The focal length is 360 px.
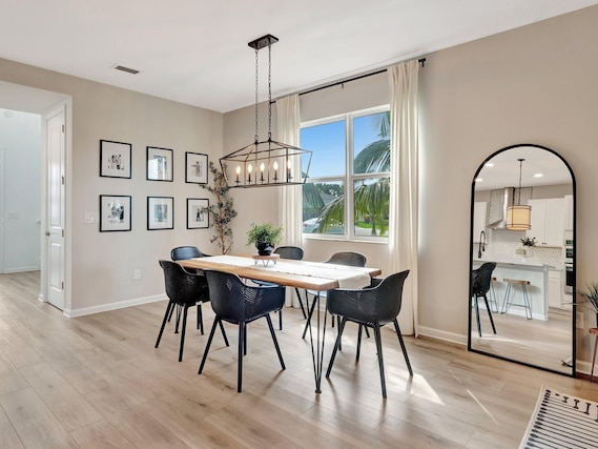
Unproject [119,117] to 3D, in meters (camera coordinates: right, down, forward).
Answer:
(-2.39, -1.42, 4.77)

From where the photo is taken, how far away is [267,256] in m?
3.49

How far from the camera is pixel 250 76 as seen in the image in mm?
4363

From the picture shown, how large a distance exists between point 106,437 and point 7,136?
7.70 m

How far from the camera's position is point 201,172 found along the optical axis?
5.76 metres

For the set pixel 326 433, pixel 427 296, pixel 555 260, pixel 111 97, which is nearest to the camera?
pixel 326 433

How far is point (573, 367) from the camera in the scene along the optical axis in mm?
2874

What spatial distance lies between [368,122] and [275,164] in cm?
174

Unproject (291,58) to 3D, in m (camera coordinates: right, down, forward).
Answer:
(-0.08, -1.77, 3.85)

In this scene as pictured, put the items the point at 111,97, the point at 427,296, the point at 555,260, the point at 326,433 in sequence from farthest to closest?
the point at 111,97 > the point at 427,296 > the point at 555,260 > the point at 326,433

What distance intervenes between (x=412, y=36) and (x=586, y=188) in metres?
1.97

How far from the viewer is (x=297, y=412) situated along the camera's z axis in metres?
2.31

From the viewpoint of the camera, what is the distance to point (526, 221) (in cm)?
316

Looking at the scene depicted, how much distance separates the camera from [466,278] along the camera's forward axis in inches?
137

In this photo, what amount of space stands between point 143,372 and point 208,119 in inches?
162

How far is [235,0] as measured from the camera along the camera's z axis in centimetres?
279

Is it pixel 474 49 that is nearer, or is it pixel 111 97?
pixel 474 49

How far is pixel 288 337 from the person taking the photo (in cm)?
371

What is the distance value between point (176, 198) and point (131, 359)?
9.23 ft

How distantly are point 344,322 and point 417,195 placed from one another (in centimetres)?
164

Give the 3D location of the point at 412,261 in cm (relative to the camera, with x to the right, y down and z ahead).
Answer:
(117, 38, 374)

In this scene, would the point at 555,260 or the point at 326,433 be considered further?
the point at 555,260

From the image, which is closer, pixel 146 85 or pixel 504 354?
pixel 504 354
